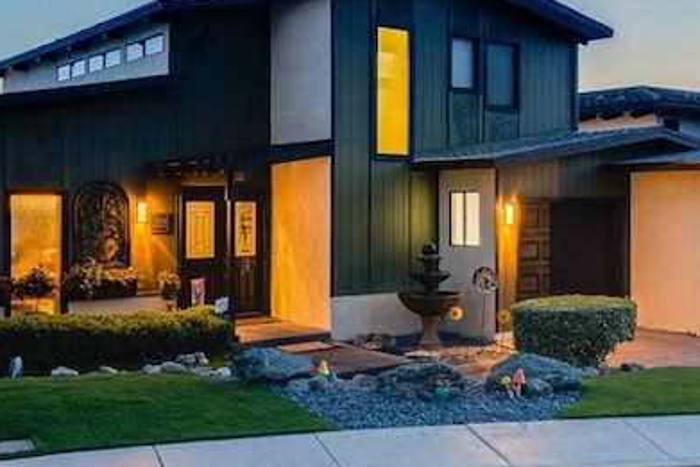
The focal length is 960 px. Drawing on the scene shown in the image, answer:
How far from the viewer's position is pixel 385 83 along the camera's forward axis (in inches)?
607

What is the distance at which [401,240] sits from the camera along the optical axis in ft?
50.8

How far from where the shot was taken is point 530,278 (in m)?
15.2

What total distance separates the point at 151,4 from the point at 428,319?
641 centimetres

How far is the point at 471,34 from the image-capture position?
16307 mm

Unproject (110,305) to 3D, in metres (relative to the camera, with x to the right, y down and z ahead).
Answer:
(-3.56, 1.06, 14.46)

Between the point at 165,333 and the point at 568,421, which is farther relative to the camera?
the point at 165,333

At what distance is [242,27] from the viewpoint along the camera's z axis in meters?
15.9

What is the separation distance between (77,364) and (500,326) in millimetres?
6312

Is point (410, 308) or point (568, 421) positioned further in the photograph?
point (410, 308)

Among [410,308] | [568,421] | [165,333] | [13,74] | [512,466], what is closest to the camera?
[512,466]

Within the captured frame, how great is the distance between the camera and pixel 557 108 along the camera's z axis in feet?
58.1

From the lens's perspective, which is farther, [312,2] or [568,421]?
[312,2]

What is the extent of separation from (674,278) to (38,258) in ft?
33.1

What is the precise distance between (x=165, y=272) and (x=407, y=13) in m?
5.69

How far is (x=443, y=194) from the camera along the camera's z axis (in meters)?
15.7

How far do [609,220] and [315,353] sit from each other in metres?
6.04

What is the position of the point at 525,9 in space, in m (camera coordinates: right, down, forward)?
(3.14, -4.01, 16.88)

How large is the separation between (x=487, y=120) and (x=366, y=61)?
9.00 feet

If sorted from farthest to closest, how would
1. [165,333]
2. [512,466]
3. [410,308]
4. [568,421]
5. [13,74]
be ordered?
[13,74] > [410,308] > [165,333] > [568,421] > [512,466]

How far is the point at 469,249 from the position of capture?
15112mm

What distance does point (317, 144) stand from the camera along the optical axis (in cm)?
1472

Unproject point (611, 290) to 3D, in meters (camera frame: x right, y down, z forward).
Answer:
(4.49, 0.99, 16.28)
